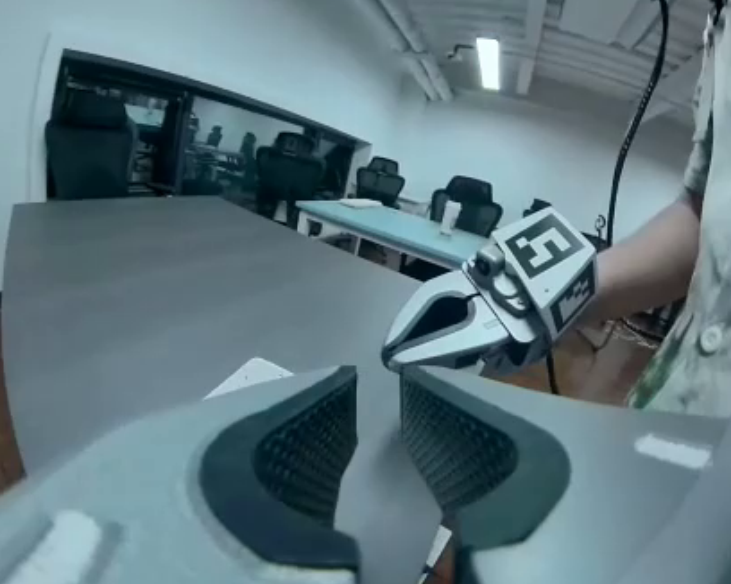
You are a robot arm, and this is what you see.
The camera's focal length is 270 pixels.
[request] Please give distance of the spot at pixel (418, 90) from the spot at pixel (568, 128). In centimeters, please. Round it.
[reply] 221
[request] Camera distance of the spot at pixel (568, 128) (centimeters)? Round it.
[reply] 259
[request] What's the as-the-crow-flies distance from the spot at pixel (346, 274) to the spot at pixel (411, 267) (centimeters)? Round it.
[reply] 105
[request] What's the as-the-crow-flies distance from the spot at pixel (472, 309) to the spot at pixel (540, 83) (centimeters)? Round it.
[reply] 421
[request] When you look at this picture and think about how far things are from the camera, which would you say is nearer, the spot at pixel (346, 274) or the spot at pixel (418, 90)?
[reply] spot at pixel (346, 274)
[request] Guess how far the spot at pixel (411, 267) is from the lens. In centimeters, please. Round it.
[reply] 166
